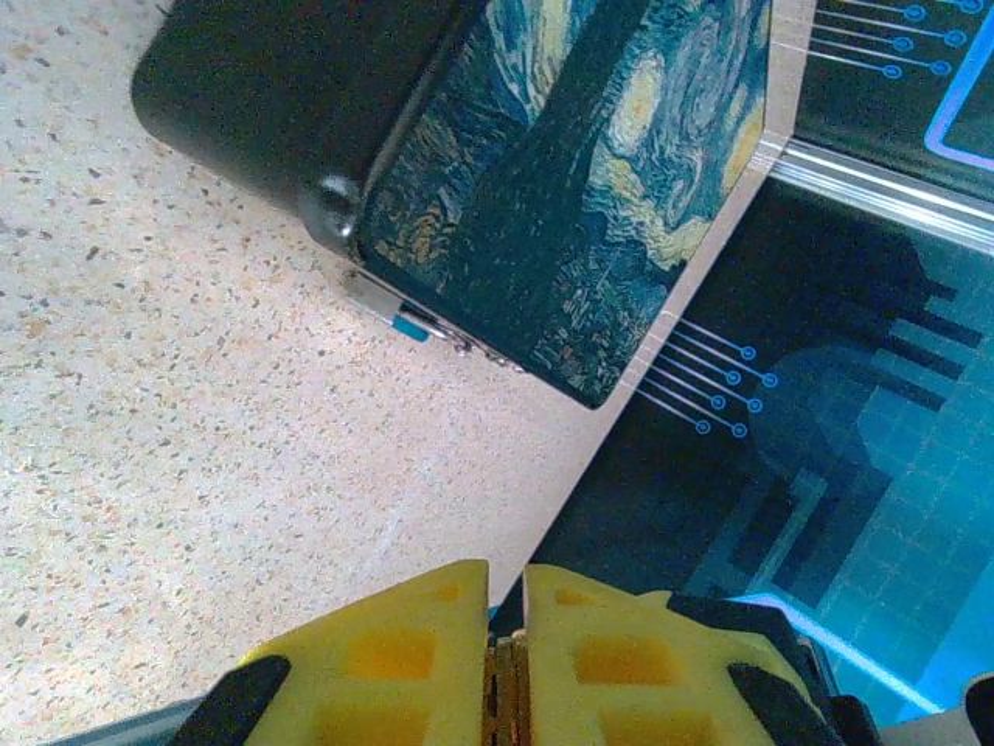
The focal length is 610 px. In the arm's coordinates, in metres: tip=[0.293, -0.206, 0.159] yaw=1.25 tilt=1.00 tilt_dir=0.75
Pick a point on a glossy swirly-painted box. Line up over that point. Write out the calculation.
Glossy swirly-painted box: pixel (547, 201)
Going straight down, the gripper lands at: (36, 237)
Offset right in the image: about 0.100 m
Offset up in the image: about -0.010 m (measured parallel to the ground, though from here the point appears above the landing spot)
Image right, in the arm's axes = (cos(yaw), sin(yaw)) = (cos(1.25), sin(1.25)) = (0.315, 0.949)
Image up, in the arm's axes = (-sin(yaw), cos(yaw)) = (-0.949, 0.315)
Move = offset right * image right + offset up * image up = 0.100 * (0.315, 0.949) + (-0.010) * (-0.949, 0.315) = (0.041, 0.092) m
Goal = tip + move = (0.293, -0.206) + (0.041, 0.092) = (0.334, -0.114) m
Distance to move = sqrt(0.041^2 + 0.092^2) = 0.101 m
Already lined up (within 0.02 m)? 0.101 >= 0.02, so no
